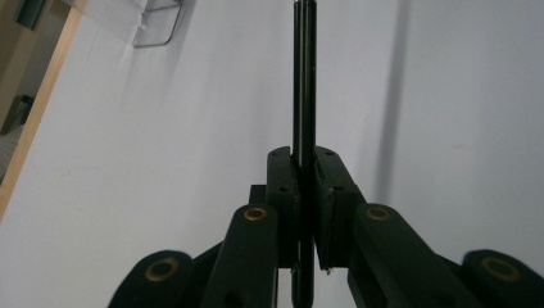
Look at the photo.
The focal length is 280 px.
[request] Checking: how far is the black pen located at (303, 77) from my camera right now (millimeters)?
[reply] About 82 millimeters.
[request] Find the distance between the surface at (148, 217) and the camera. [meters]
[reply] About 0.223 meters.
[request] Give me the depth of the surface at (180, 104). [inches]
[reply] About 9.4 inches.
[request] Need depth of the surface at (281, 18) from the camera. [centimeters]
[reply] About 21.2 centimeters.
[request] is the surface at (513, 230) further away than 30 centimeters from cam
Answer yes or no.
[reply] No.
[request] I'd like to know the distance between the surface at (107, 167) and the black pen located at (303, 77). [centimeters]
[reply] About 24.8 centimeters.
